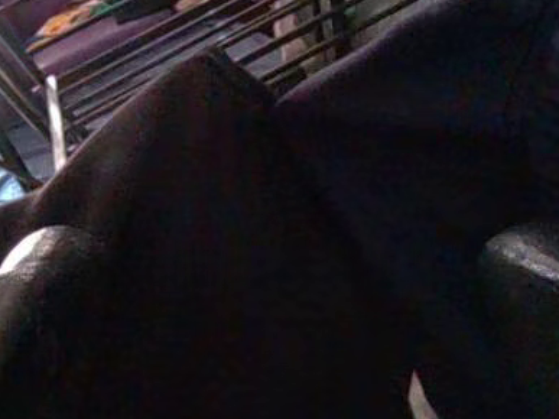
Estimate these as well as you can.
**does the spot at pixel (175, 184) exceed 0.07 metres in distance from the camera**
Yes.

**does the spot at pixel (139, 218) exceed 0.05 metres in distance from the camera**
Yes.

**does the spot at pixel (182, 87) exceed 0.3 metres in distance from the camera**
No.

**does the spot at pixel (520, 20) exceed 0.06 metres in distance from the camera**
Yes.

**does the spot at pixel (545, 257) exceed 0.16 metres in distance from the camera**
No.

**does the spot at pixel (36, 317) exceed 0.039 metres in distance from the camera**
Yes.

